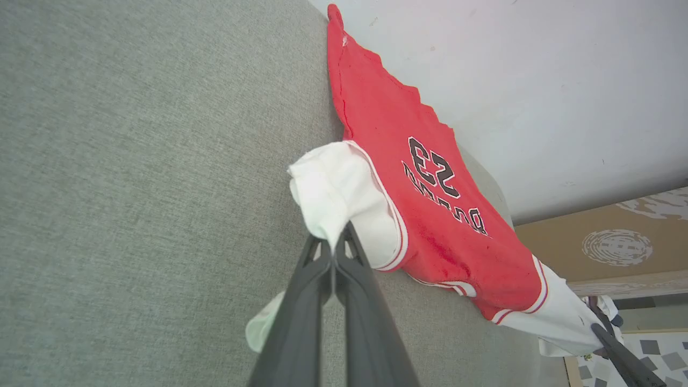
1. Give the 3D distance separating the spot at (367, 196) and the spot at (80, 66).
180 mm
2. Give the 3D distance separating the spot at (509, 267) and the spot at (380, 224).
232 mm
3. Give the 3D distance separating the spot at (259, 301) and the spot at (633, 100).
899 mm
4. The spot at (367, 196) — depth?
151 mm
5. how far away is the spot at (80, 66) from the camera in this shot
144 mm
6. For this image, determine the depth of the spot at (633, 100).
588 mm
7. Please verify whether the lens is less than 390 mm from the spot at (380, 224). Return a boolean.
true
